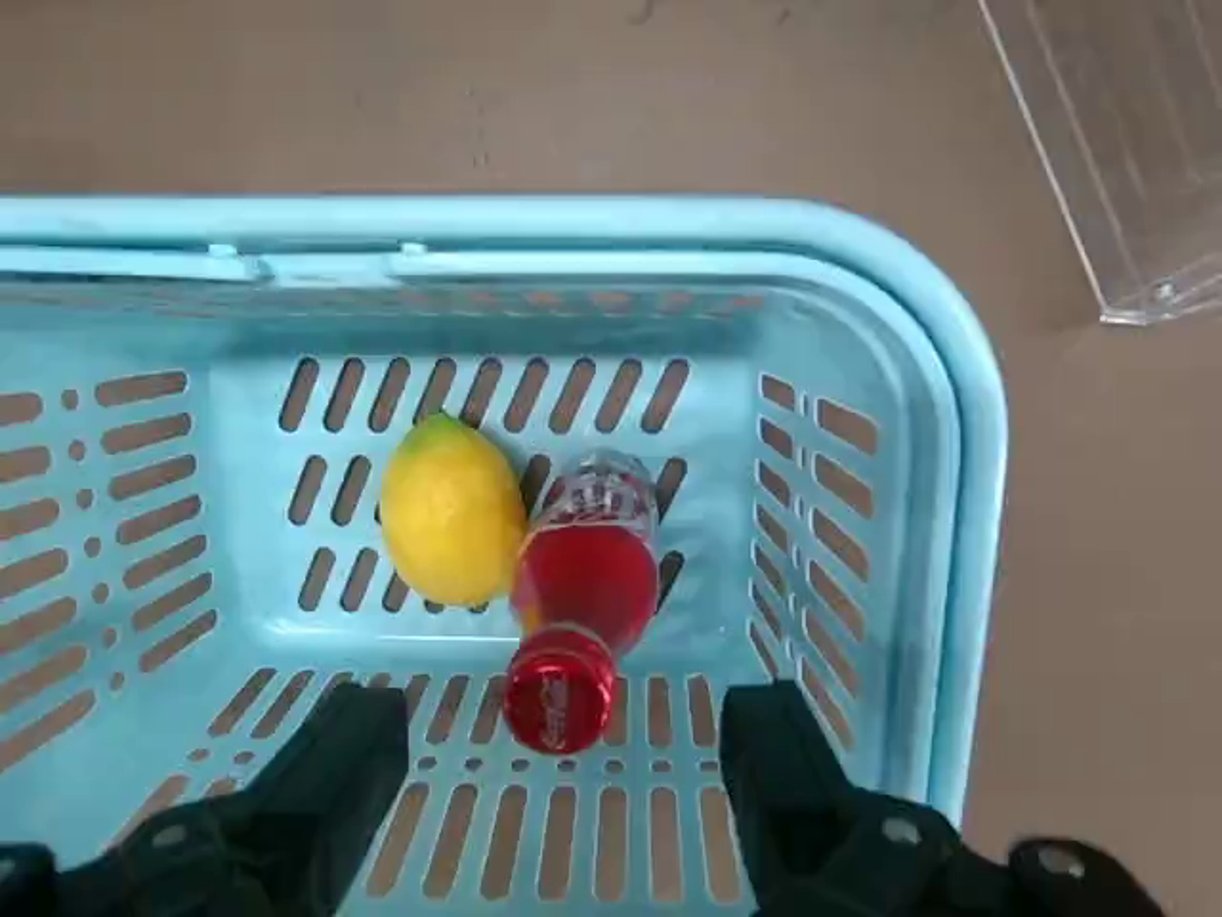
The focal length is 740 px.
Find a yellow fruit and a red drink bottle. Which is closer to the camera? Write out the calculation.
Yellow fruit: pixel (453, 511), depth ≈ 30.7 cm
Red drink bottle: pixel (571, 585), depth ≈ 22.4 cm
Compare the depths: 22.4 < 30.7
Closer to the camera: red drink bottle
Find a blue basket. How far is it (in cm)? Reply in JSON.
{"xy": [955, 478], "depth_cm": 17.3}
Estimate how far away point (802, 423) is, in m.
0.270
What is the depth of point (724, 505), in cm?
35.7
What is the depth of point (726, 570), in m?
0.364
